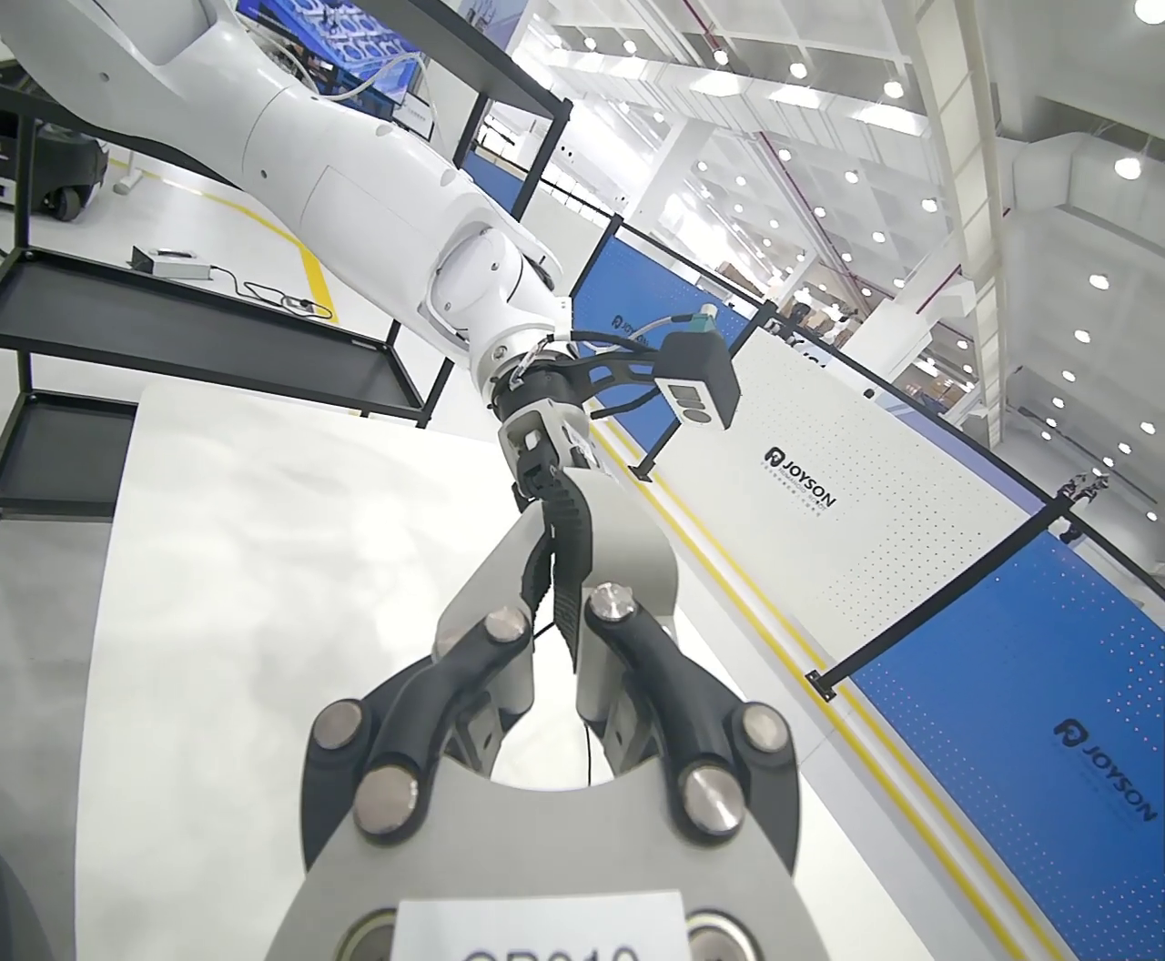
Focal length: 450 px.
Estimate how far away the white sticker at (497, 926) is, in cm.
5.0
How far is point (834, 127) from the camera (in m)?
4.10
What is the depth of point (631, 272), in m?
2.07
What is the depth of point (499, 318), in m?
0.30
